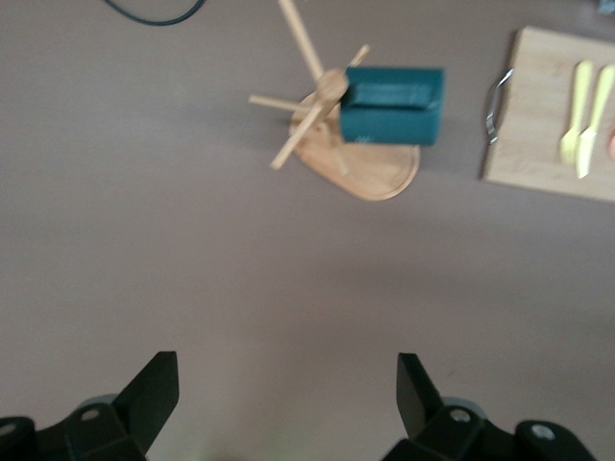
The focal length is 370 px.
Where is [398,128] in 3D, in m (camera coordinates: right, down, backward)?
(0.093, -0.113, -0.393)

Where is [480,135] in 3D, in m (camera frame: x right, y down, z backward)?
(0.283, -0.164, -0.615)

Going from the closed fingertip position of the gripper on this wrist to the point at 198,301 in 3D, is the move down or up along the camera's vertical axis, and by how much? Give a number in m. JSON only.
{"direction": "down", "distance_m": 0.053}

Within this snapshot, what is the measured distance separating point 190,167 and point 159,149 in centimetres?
5.5

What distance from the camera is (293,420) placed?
2.280ft

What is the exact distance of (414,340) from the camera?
0.677 meters

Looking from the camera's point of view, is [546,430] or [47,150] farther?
[47,150]

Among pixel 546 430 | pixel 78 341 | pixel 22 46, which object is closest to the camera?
pixel 546 430

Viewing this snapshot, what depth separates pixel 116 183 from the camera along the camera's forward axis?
60.0 centimetres

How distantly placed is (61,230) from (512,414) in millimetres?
884

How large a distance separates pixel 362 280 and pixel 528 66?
17.14 inches

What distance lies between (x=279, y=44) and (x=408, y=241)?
1.254 feet

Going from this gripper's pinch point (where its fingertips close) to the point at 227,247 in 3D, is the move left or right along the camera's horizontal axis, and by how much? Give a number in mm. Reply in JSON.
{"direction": "left", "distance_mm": 130}

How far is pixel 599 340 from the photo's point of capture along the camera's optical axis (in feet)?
2.290

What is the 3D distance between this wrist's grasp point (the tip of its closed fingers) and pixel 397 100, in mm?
302

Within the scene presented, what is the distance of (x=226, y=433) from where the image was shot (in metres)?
0.694

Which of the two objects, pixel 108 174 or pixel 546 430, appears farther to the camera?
pixel 108 174

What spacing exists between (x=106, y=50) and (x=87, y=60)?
32 millimetres

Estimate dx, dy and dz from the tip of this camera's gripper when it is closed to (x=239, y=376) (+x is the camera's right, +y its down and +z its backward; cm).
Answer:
(-11.8, 19.4, -50.9)

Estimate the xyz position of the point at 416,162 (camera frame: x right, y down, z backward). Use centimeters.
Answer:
(17.3, -11.8, -60.9)

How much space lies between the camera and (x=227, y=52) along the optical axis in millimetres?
572

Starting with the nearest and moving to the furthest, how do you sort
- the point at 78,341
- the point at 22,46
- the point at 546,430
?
the point at 546,430 < the point at 22,46 < the point at 78,341

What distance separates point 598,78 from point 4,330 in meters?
1.068

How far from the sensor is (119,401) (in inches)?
4.57

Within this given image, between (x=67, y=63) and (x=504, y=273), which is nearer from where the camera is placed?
(x=67, y=63)

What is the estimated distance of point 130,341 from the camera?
651mm

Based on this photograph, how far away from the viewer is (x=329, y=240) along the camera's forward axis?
2.084 feet
